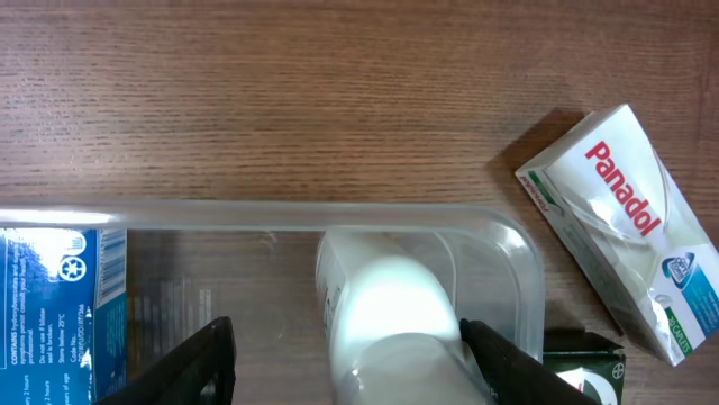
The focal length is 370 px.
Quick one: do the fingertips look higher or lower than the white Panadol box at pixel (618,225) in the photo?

lower

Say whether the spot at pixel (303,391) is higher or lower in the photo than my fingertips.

lower

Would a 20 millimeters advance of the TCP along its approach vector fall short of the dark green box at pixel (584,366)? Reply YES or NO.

YES

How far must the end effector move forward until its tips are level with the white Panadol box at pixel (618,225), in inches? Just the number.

2.9

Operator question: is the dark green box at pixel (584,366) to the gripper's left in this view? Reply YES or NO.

NO

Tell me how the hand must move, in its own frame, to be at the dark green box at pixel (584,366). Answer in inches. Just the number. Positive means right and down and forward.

(4.2, 2.7, 1.9)

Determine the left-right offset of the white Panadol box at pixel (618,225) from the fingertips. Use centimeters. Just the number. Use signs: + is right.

11.8

